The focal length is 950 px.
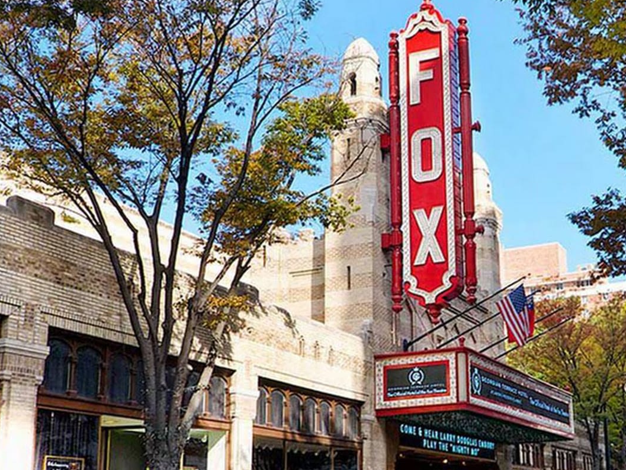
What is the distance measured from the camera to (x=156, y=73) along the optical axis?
62.4 ft

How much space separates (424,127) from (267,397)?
9.98 metres

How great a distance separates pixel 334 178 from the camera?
3496cm

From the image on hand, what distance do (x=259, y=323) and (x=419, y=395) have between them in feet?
24.3

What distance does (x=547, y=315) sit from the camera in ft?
133

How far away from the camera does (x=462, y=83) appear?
3037 centimetres

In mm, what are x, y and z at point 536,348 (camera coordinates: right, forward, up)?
(10903, 46738, -5555)

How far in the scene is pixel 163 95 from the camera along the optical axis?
1871cm

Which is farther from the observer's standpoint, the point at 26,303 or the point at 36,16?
the point at 26,303

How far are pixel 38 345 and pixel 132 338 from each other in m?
3.13

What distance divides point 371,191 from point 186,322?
14275 mm

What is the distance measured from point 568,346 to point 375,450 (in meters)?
17.0

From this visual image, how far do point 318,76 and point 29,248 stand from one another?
6891 millimetres

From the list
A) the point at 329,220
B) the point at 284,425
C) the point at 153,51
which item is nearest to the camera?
the point at 153,51

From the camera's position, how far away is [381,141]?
32.1 metres

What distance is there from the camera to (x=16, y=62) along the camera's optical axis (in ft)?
56.2

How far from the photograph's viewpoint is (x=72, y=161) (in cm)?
1832

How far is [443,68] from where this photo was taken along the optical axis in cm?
3028

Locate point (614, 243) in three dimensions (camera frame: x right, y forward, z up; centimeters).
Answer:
(635, 2020, -17)

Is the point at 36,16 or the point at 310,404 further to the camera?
the point at 310,404

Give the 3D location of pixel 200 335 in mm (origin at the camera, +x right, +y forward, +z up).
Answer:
(-2769, 23353, -2463)

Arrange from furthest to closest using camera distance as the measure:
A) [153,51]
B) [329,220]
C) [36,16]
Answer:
1. [329,220]
2. [153,51]
3. [36,16]
